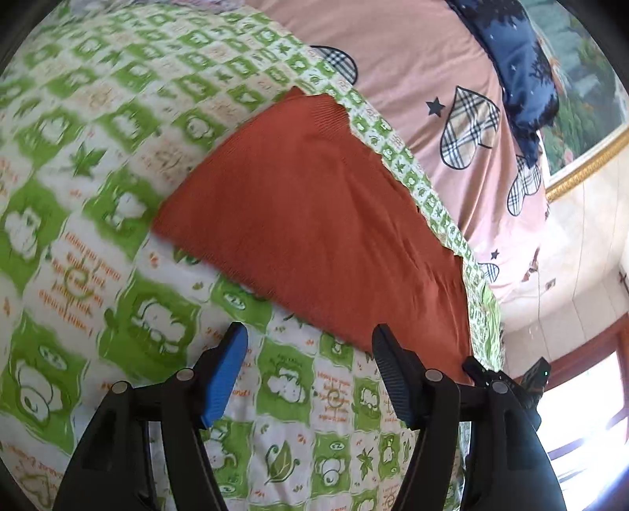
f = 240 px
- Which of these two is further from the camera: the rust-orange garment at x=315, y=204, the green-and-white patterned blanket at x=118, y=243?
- The rust-orange garment.
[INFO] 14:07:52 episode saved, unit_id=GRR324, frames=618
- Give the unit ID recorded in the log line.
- GRR324
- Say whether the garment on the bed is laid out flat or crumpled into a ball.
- Laid out flat
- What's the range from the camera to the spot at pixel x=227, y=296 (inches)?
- Around 4.8 inches.
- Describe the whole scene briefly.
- A rust-orange knit garment lies on a bed covered with a green-and-white cartoon-patterned fabric, with pink bedding beyond it. Two black gripper jaws, one with a blue pad showing, reach in from the bottom of the view. A gold-framed picture hangs on the pale wall, and bright light comes in at the lower right.
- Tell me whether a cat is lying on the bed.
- No, there is no cat on the bed.
